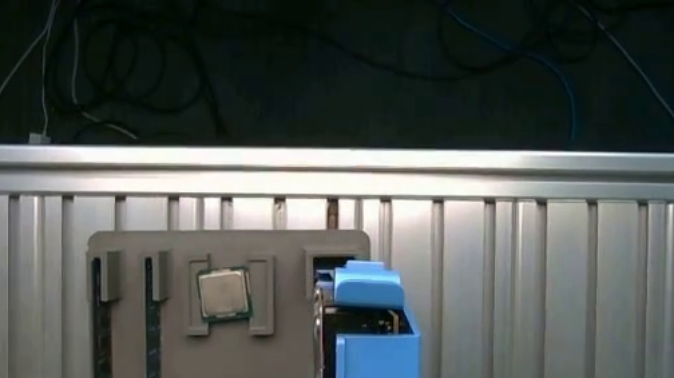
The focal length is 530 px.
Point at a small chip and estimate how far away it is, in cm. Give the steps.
Location: (223, 286)
Edges: (221, 269), (227, 319)
Span in pixels = sqrt((227 - 221)^2 + (319 - 269)^2) = 50 px
Physical span ≈ 3.7 cm
Distance = focal length * physical span / span in pixels = 530 * 3.7 / 50 = 39.2 cm
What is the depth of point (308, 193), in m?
0.40
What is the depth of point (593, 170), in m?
0.40
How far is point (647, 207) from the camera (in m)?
0.41
